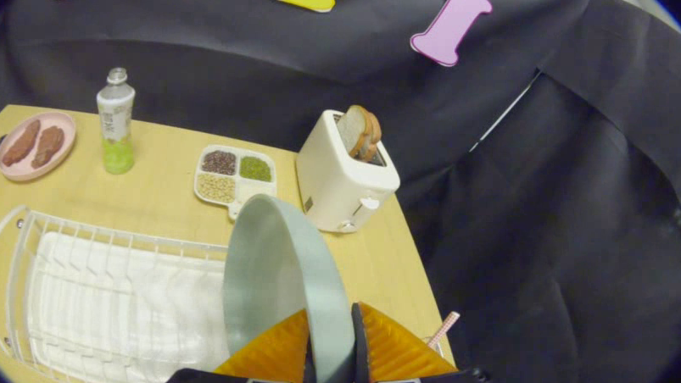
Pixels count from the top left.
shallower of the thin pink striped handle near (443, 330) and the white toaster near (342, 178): thin pink striped handle
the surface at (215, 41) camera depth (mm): 477
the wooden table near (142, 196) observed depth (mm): 402
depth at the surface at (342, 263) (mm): 512
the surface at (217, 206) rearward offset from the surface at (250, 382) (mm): 408
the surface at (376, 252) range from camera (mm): 567
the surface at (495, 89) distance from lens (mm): 740
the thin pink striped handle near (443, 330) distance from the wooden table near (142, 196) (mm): 557
